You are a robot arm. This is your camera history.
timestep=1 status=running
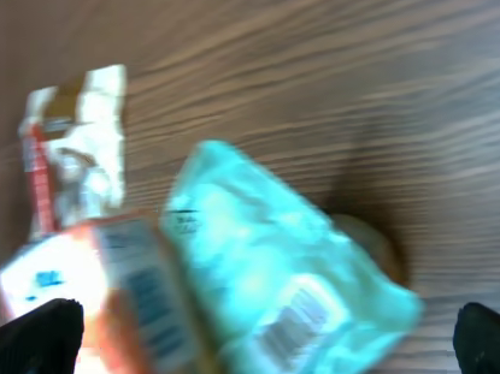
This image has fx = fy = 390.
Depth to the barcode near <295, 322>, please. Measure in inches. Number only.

4.1

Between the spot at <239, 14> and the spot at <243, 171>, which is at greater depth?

spot at <239, 14>

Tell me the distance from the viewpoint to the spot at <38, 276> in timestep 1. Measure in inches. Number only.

4.8

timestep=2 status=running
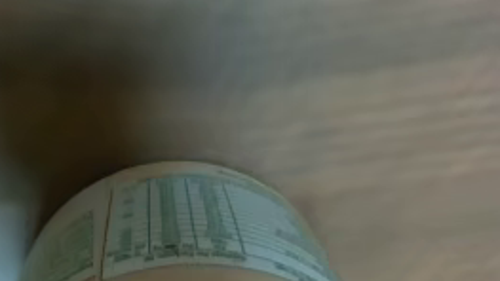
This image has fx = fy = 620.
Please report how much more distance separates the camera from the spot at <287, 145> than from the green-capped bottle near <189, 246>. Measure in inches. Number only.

2.1

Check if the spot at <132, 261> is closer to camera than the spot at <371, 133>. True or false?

True

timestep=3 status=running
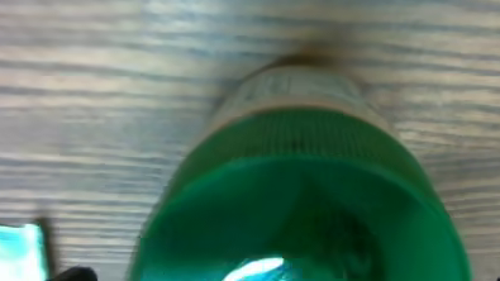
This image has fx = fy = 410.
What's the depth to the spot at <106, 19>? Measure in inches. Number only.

5.8

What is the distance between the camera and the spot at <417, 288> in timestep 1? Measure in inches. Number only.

7.2

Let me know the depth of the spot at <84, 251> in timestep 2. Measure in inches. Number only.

3.5

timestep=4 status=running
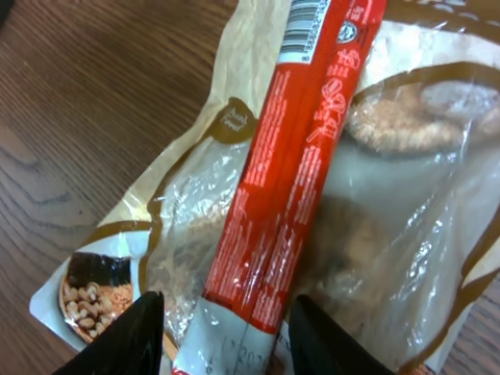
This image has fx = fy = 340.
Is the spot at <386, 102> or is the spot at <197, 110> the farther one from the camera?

spot at <197, 110>

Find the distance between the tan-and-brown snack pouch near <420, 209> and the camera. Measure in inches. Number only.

4.2

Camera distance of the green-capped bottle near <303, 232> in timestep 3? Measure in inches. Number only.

2.7

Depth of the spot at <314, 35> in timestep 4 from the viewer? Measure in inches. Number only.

4.5

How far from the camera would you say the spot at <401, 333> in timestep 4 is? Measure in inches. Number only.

4.0

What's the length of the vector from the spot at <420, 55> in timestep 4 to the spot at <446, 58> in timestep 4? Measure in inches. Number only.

0.3

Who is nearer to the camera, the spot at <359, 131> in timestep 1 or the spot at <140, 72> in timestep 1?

spot at <359, 131> in timestep 1

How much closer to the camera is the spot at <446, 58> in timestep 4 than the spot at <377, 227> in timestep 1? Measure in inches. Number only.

3.5

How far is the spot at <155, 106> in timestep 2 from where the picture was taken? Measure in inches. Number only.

5.1

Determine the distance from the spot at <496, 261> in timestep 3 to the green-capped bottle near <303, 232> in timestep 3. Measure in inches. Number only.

5.4

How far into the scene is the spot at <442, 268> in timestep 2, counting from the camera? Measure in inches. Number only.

6.2

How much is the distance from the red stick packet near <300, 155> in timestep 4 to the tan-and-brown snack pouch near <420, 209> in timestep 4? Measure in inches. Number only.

1.6

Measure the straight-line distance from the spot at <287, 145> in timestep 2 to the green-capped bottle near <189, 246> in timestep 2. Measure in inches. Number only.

2.3

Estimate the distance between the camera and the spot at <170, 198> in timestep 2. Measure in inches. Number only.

4.1

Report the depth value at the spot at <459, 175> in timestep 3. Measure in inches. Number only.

6.0

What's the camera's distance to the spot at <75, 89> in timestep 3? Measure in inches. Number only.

6.2

